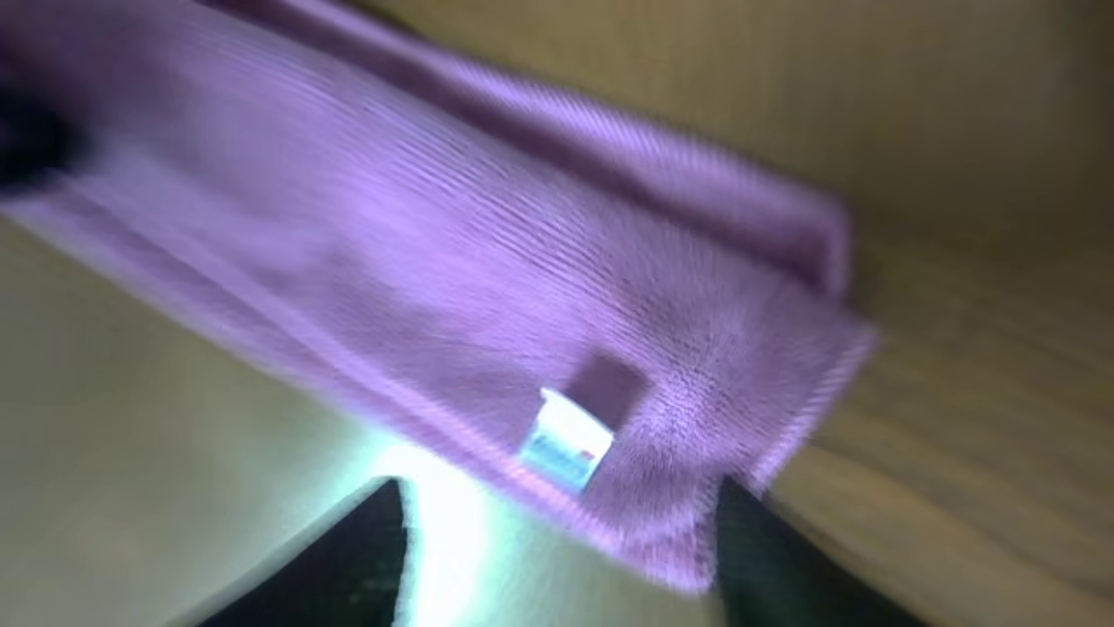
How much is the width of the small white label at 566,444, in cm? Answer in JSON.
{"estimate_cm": 2.3}

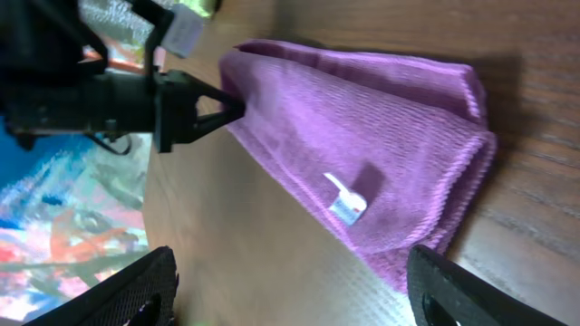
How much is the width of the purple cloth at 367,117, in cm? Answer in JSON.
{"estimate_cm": 12.6}

